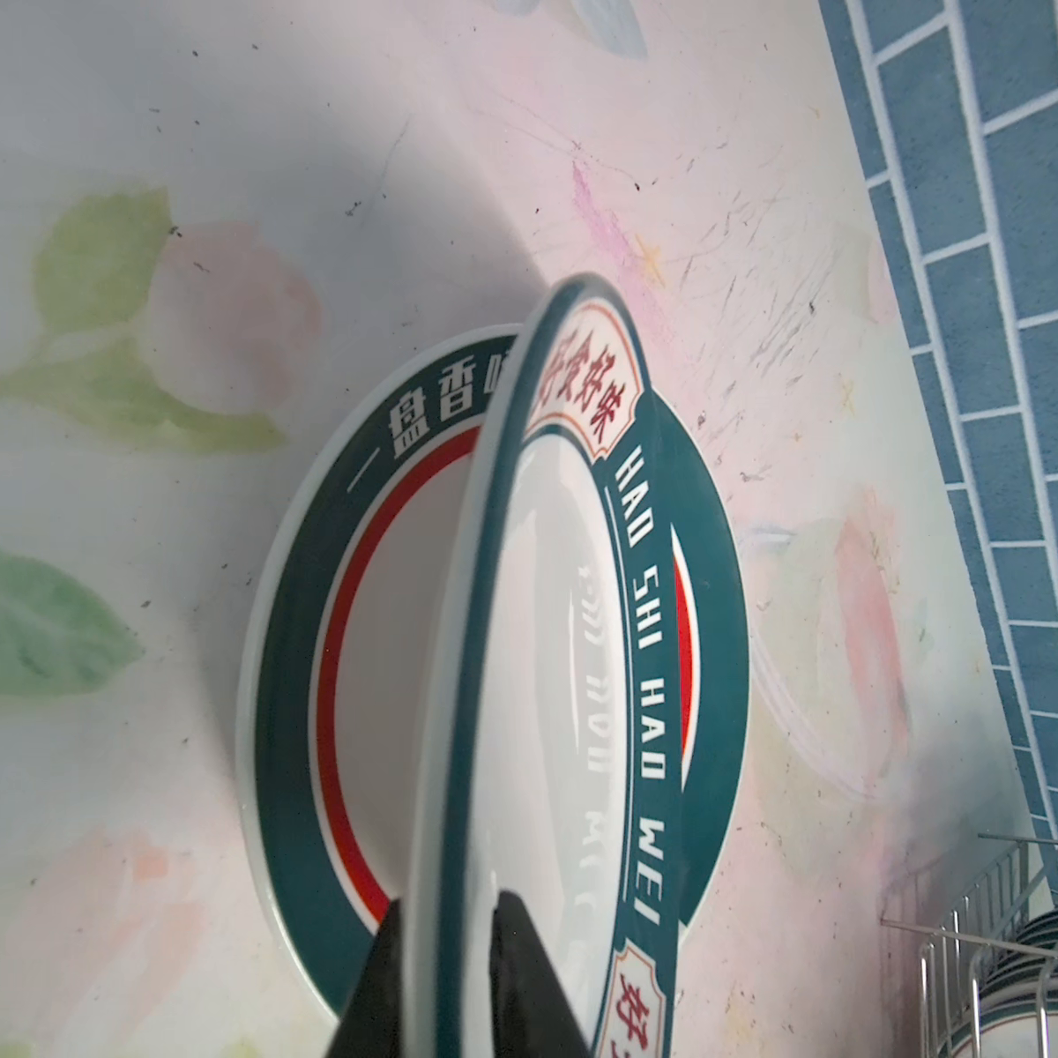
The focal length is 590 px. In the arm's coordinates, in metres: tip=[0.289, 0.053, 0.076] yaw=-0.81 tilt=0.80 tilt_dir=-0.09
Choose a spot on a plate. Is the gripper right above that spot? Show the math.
Plate: pixel (353, 575)
Spot straight below the gripper: (290, 816)
Gap right in the picture ≈ 0.016 m
Gap up in the picture ≈ 0.053 m
Picture right, in the arm's axes = (cos(yaw), sin(yaw)) = (cos(-0.81), sin(-0.81)) = (0.689, -0.724)
Picture up, in the arm's axes = (-sin(yaw), cos(yaw)) = (0.724, 0.689)
Move = gap right × picture right + gap up × picture up = 0.016 × (0.689, -0.724) + 0.053 × (0.724, 0.689) = (0.049, 0.025) m
New position = tip + move = (0.289, 0.053) + (0.049, 0.025) = (0.338, 0.078) m
Distance to move = √(0.049² + 0.025²) = 0.055 m
Lined up (within 0.02 m)? 0.055 ≥ 0.02, so no
